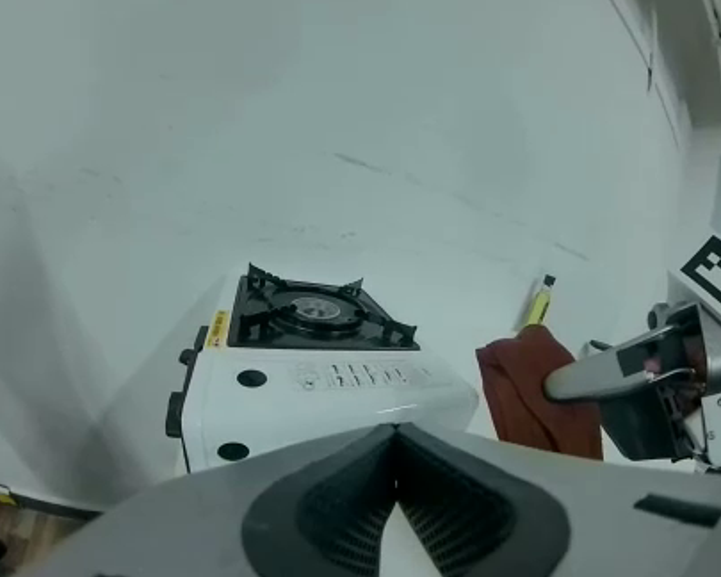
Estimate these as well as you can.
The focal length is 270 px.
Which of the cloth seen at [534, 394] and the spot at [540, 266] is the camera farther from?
spot at [540, 266]

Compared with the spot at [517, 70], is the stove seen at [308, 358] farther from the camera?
nope

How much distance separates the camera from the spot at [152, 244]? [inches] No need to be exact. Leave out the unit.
15

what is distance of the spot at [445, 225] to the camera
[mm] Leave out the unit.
572

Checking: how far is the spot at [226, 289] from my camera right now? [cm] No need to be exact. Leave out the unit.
36

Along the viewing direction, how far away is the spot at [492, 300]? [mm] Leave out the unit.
708

